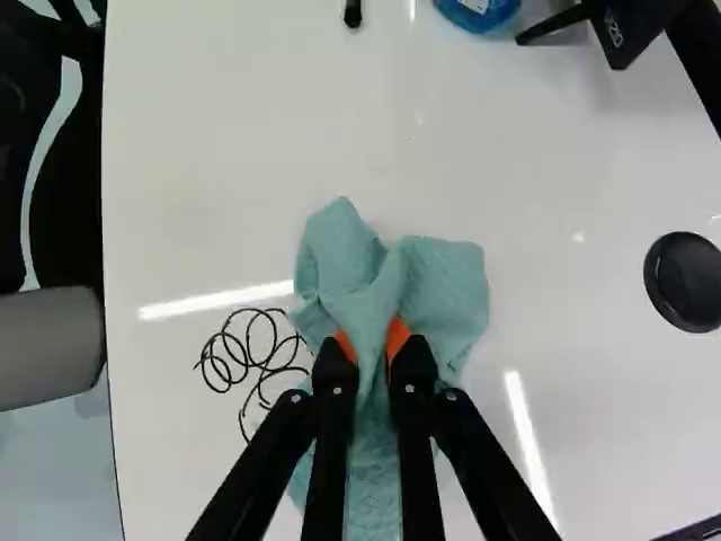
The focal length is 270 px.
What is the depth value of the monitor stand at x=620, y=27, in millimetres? 201 mm
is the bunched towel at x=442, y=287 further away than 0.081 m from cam yes
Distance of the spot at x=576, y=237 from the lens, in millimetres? 235 mm
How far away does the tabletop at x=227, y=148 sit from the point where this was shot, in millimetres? 249 mm
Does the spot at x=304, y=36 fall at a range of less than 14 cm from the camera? no
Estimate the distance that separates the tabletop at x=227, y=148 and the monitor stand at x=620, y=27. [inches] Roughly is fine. 14 in
